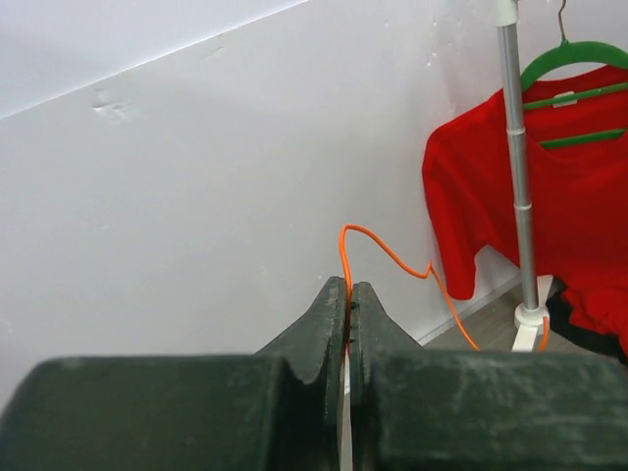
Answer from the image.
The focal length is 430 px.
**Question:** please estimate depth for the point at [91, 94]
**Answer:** The point at [91, 94] sits about 44.9 centimeters away.

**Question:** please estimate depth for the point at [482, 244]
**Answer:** The point at [482, 244] sits about 70.4 centimeters away.

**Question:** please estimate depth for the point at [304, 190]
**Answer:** The point at [304, 190] sits about 57.7 centimeters away.

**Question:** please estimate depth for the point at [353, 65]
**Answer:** The point at [353, 65] sits about 53.1 centimeters away.

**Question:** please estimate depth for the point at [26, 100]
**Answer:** The point at [26, 100] sits about 43.3 centimeters away.

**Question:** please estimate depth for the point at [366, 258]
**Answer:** The point at [366, 258] sits about 66.2 centimeters away.

